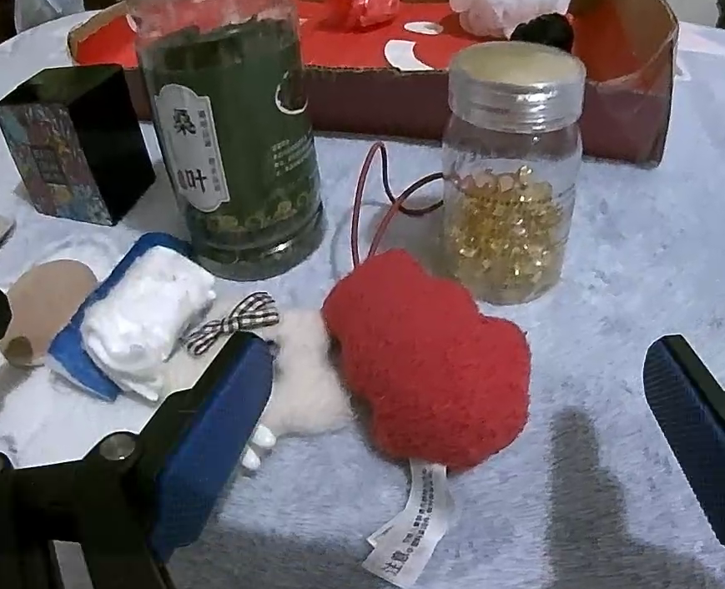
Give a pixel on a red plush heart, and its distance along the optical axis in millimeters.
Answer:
[435,364], 120 millimeters

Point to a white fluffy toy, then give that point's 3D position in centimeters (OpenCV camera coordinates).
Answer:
[309,377], at (-1.5, 2.4, 14.6)

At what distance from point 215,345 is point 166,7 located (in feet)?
0.328

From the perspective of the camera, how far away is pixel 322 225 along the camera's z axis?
0.662ft

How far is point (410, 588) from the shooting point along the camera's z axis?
111 mm

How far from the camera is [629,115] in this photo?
0.193 meters

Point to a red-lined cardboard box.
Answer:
[643,60]

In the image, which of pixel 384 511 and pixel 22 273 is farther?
pixel 22 273

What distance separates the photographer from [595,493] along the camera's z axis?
0.119 m

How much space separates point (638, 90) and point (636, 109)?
0.011m

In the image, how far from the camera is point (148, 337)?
14.7 centimetres

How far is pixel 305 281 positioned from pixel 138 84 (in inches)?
7.11

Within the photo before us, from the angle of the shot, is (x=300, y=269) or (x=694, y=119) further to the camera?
(x=694, y=119)

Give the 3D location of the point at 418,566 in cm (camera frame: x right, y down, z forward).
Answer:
(1.0, 6.6, 11.1)

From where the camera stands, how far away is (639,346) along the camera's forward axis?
5.81 inches

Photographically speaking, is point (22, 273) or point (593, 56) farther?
point (593, 56)

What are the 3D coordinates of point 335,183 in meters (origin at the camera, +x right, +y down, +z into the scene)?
(-0.012, -0.049, 0.227)

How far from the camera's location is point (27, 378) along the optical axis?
0.542 feet

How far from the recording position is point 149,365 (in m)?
0.144

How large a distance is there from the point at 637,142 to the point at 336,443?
0.601ft

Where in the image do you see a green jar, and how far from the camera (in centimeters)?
[226,102], 14.3 centimeters
